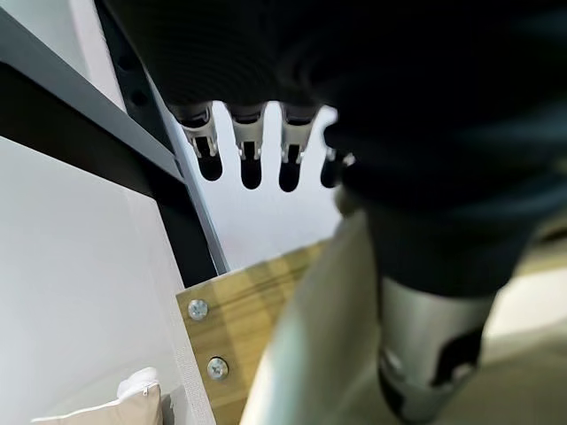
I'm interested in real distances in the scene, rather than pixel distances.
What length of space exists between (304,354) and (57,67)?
0.383 feet

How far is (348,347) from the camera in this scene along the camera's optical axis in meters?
0.102

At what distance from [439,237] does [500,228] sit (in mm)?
12

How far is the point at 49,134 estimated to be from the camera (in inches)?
3.23

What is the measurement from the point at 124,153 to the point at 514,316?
16.2 centimetres

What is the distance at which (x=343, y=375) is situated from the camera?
102 mm

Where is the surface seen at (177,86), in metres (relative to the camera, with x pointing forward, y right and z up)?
(0.066, -0.027, 0.035)

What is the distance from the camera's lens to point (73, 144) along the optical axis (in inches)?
3.77

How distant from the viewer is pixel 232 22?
4.6 cm

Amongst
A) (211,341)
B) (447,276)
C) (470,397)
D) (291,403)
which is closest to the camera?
(447,276)

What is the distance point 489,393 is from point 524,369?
12 millimetres

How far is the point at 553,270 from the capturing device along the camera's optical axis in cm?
8.5

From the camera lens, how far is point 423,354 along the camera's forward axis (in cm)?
6.3

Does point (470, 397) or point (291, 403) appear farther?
point (291, 403)

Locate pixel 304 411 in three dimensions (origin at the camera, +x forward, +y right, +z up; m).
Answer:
(0.094, 0.005, -0.063)

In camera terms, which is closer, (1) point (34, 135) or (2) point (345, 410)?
(1) point (34, 135)

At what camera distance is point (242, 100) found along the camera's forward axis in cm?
6.8

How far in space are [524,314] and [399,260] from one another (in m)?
0.055

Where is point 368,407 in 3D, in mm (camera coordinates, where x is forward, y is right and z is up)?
(101, 29, -66)

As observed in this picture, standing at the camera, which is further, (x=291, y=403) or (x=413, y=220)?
(x=291, y=403)

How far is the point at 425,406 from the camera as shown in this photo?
68 mm

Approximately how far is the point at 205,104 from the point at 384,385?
9.6 centimetres

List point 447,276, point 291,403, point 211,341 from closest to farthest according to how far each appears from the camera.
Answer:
point 447,276 → point 291,403 → point 211,341
